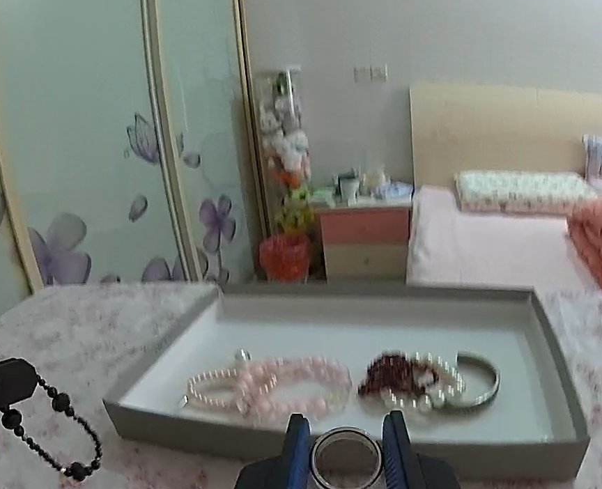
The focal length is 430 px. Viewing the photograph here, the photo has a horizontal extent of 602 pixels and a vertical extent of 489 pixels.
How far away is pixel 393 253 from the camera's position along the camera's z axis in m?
2.06

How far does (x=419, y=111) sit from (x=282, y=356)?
1998 mm

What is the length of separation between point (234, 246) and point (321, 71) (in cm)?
105.6

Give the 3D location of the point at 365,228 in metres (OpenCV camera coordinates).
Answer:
(0.309, -0.078, 2.070)

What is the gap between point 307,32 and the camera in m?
2.18

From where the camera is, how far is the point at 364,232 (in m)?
2.08

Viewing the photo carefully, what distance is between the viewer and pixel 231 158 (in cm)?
219.4

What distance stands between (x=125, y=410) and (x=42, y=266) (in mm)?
993

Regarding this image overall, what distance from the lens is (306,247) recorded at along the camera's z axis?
7.150ft

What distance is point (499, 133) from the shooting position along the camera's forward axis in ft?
6.55

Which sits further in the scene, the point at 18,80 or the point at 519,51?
the point at 519,51

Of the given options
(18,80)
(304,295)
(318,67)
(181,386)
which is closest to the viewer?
(181,386)

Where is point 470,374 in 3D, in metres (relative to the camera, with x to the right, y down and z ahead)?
(0.130, 0.098, 0.302)

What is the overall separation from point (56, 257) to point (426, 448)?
3.932 ft

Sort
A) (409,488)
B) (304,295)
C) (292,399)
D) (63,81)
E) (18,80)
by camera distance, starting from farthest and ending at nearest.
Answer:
(63,81), (18,80), (304,295), (292,399), (409,488)

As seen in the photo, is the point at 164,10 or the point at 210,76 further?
the point at 210,76

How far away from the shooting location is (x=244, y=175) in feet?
7.63

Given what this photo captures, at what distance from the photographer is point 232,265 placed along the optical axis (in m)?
2.16

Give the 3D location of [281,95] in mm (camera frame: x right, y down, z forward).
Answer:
(-114, -780, 2147)

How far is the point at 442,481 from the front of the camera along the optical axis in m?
0.08

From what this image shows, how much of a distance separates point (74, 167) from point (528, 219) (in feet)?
5.54

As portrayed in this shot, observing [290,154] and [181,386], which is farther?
[290,154]

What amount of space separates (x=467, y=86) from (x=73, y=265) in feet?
6.32
